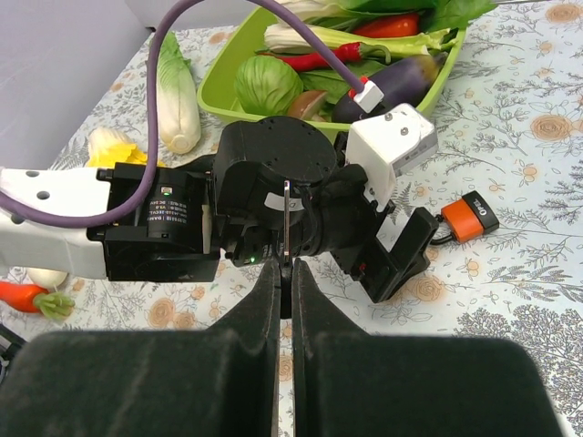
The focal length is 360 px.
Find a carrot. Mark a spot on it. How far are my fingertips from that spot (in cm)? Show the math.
Where the fingertips would meet: pixel (288, 268), depth ~ 14.9 cm
Carrot: pixel (27, 298), depth ~ 51.6 cm
Forward = object depth - fingertip depth = 51.6 - 14.9 = 36.7 cm
Right of the fingertips ~ -38.3 cm
Down from the fingertips ~ 9.1 cm
Straight-line distance = sqrt(forward**2 + right**2 + down**2) = sqrt(36.7**2 + (-38.3)**2 + 9.1**2) = 53.8 cm
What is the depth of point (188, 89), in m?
0.609
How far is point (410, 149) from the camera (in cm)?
24.8
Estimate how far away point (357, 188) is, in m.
0.289
